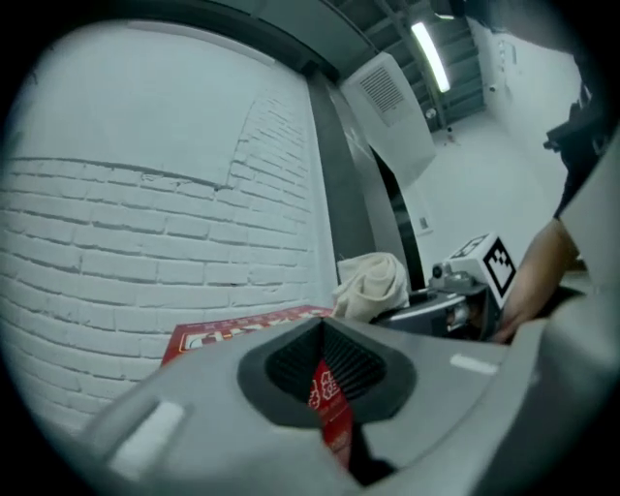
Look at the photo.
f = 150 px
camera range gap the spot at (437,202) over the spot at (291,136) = 1.688 metres
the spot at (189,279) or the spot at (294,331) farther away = the spot at (189,279)
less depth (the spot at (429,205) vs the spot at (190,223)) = the spot at (190,223)
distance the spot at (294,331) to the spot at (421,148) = 3.634 metres
